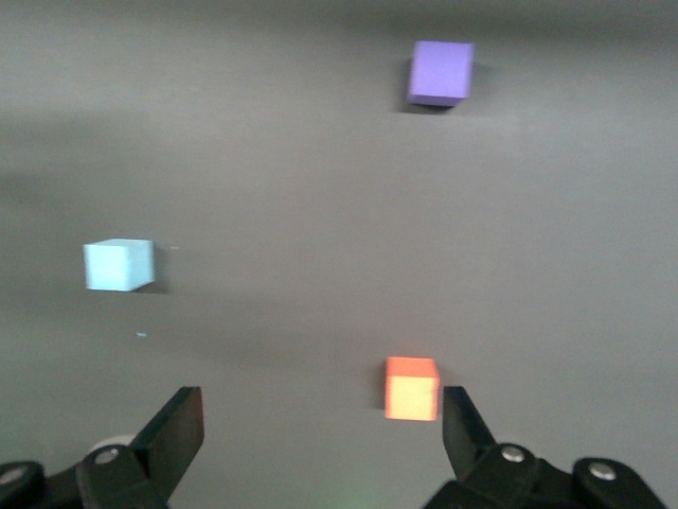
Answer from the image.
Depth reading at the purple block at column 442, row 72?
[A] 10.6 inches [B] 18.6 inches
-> B
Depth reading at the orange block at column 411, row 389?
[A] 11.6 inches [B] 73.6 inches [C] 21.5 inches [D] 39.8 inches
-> C
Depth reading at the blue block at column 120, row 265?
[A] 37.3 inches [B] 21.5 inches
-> B
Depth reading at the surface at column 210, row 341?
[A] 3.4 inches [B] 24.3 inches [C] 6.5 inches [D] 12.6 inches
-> B
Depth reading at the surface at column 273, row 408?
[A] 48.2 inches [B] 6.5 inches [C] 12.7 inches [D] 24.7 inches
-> D
